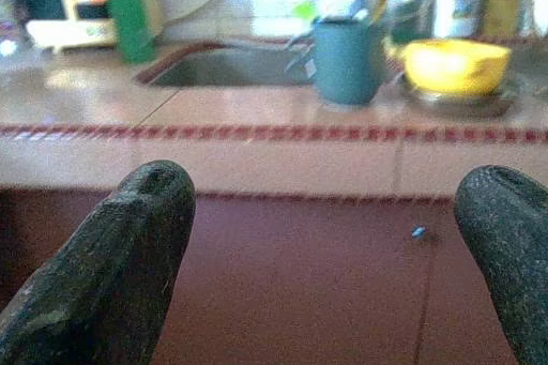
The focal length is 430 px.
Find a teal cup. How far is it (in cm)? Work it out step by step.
Pixel: (348, 52)
Opposite edges: (314, 61), (384, 61)
Apparent size = 384 − 314 = 70 px
Actual size ≈ 8.1 cm
Distance = focal length × actual size / apparent size = 430 × 8.1 / 70 = 49.8 cm
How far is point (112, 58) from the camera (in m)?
0.79
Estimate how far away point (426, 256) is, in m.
0.56
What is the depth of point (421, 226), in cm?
54.5
